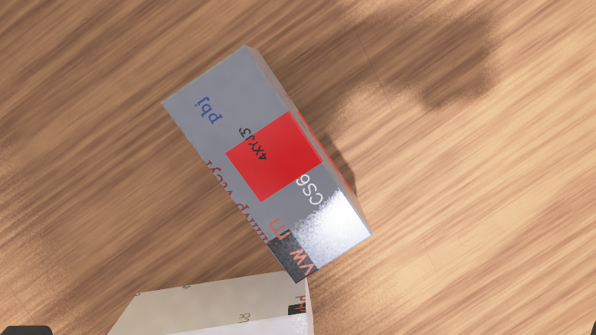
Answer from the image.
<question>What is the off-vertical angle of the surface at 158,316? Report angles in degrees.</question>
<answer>About 0°</answer>
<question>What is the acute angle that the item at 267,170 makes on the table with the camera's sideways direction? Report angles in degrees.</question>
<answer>About 56°</answer>
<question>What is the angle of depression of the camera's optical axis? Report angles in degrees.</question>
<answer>About 77°</answer>
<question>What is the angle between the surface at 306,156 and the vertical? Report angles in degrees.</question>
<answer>About 90°</answer>
